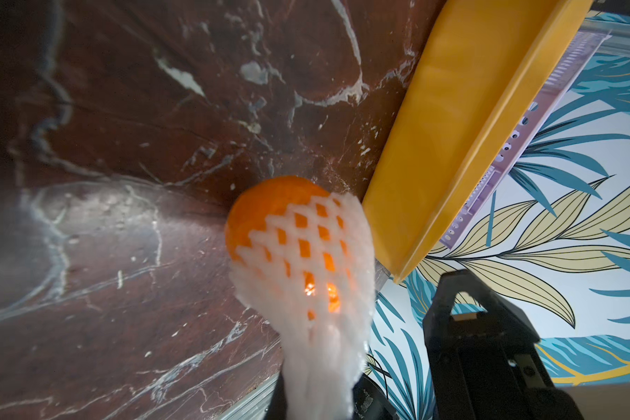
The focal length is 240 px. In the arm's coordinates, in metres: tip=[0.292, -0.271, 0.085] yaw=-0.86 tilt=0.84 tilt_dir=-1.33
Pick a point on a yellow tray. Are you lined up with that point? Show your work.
Yellow tray: pixel (443, 126)
Spot straight below the gripper: (220, 242)
Offset right in the image ≈ 0.152 m
Offset up in the image ≈ 0.023 m
Image right, in the arm's axes = (cos(yaw), sin(yaw)) = (cos(-0.86), sin(-0.86)) = (0.652, -0.758)
Image up, in the arm's axes = (-sin(yaw), cos(yaw)) = (0.758, 0.652)
Move = offset right × image right + offset up × image up = 0.152 × (0.652, -0.758) + 0.023 × (0.758, 0.652) = (0.117, -0.100) m
Goal = tip + move = (0.292, -0.271) + (0.117, -0.100) = (0.409, -0.371) m
Length of the move = √(0.117² + (-0.100)²) = 0.154 m
Lined up (within 0.02 m)? 0.154 ≥ 0.02, so no
